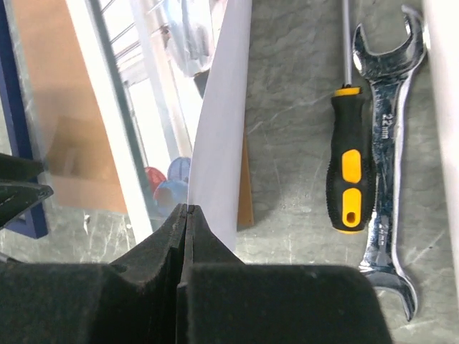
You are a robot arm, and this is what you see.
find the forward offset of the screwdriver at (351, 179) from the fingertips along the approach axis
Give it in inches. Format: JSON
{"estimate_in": 2.0}
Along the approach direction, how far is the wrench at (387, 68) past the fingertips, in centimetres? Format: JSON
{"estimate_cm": 10.1}
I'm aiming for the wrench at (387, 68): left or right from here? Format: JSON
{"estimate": "right"}
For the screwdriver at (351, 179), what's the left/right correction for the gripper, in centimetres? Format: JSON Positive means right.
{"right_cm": 10.9}
